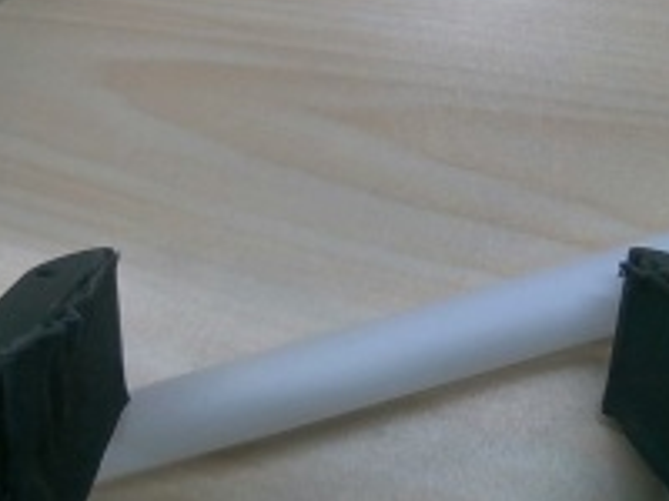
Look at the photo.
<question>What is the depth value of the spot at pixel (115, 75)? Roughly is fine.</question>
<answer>15 cm.</answer>
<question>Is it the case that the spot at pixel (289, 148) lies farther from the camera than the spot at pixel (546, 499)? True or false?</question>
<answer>True.</answer>
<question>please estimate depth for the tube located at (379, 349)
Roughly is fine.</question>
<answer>11 cm.</answer>
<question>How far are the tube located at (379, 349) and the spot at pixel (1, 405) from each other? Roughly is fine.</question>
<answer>6 cm.</answer>
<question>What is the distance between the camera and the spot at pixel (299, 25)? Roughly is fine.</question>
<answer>15 cm.</answer>
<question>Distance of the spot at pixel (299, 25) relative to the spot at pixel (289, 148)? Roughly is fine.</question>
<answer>3 cm.</answer>
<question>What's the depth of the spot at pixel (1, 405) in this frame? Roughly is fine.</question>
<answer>6 cm.</answer>
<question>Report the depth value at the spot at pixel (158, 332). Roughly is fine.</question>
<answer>12 cm.</answer>
